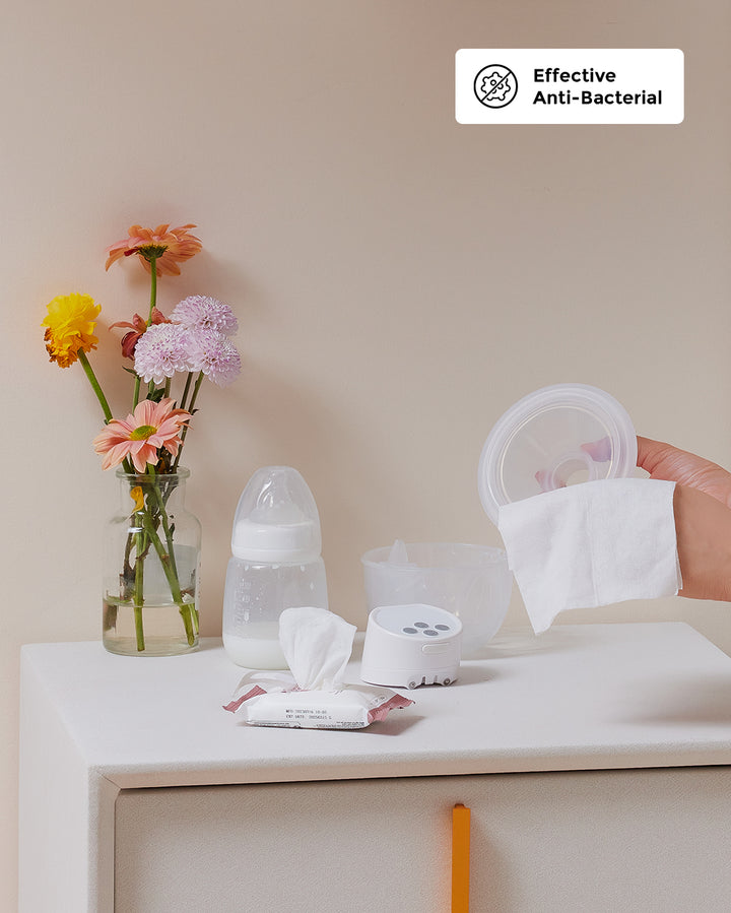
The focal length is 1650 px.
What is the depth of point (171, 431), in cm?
121.8
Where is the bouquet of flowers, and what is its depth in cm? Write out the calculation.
Location: (151, 416)
Endpoints: (148, 651), (151, 231)
Size in the image = sqrt((151 - 148)^2 + (651 - 231)^2) = 420 px
Physical size: about 31.7 cm
Depth = focal length * physical size / size in the image = 1650 * 31.7 / 420 = 124.5 cm
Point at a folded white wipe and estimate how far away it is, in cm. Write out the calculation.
Location: (591, 545)
Endpoints: (508, 562), (674, 529)
Size in the image = sqrt((674 - 508)^2 + (562 - 529)^2) = 169 px
Physical size: about 10.8 cm
Depth = focal length * physical size / size in the image = 1650 * 10.8 / 169 = 105.4 cm
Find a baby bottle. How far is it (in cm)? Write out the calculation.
Location: (270, 566)
Endpoints: (252, 667), (288, 466)
Size in the image = sqrt((288 - 252)^2 + (667 - 466)^2) = 204 px
Physical size: about 15.2 cm
Depth = focal length * physical size / size in the image = 1650 * 15.2 / 204 = 122.9 cm
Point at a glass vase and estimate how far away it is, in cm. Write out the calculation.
Location: (152, 568)
Endpoints: (148, 655), (154, 474)
Size in the image = sqrt((154 - 148)^2 + (655 - 474)^2) = 181 px
Physical size: about 13.7 cm
Depth = focal length * physical size / size in the image = 1650 * 13.7 / 181 = 124.9 cm
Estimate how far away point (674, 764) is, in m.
1.075
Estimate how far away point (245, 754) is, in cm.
103.3
